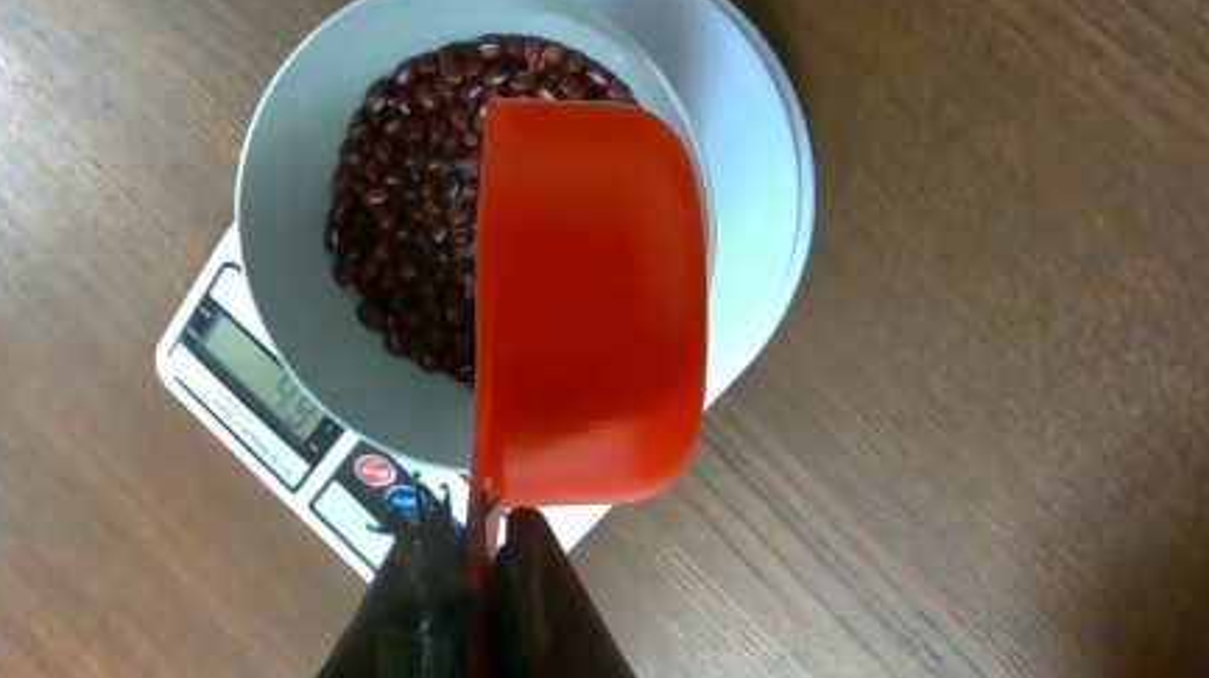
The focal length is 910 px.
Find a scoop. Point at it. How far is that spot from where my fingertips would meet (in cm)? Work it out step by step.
Where the fingertips would meet: pixel (490, 551), depth ≈ 9.5 cm
Scoop: pixel (590, 224), depth ≈ 10.3 cm
Ahead = object depth − fingertip depth = 10.3 − 9.5 = 0.8 cm
Right of the fingertips ≈ 1.1 cm
Down from the fingertips ≈ -3.4 cm
Total distance = √(ahead² + right² + down²) = √(0.8² + 1.1² + (-3.4)²) = 3.7 cm
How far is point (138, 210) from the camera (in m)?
0.342
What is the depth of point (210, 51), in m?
0.325
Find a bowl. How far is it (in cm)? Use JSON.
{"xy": [403, 405], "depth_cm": 24.1}
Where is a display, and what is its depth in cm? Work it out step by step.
Pixel: (230, 344)
Edge pixels: (209, 327), (314, 431)
Size in pixels = √((314 − 209)² + (431 − 327)²) = 148 px
Real size ≈ 5.2 cm
Depth = focal length × real size / size in pixels = 910 × 5.2 / 148 = 32.0 cm
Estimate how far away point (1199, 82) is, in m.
0.241
